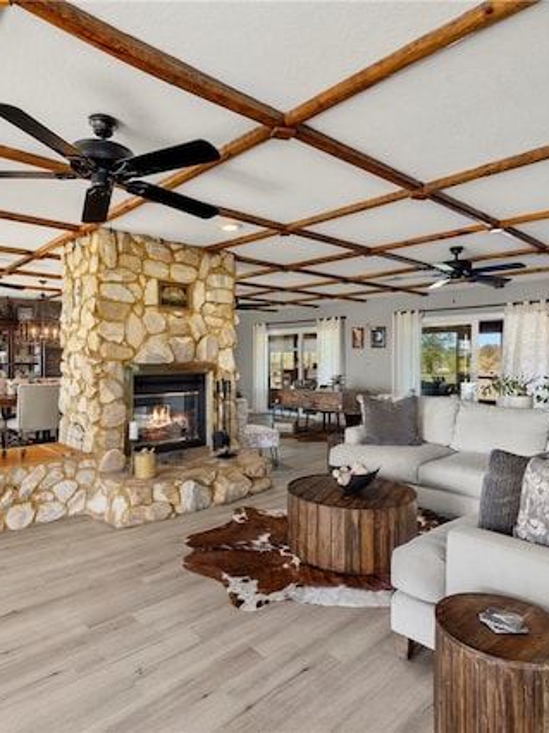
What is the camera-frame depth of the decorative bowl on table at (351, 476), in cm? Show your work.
Edges: (329, 473), (379, 469)
True span across the view: about 31.1 cm
Span in the image = sqrt((379 - 329)^2 + (473 - 469)^2) = 50 px
Focal length: about 470 px
Distance from the camera = focal length * true span / span in the image = 470 * 31.1 / 50 = 292.3 cm
